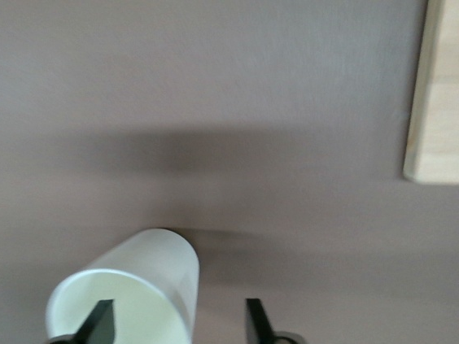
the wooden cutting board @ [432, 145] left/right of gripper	Right.
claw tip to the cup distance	3 centimeters.
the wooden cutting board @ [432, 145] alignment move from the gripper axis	Right: 14 centimeters, then up: 9 centimeters.
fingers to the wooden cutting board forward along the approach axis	2 centimeters.
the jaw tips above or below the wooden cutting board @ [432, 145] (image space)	Below.
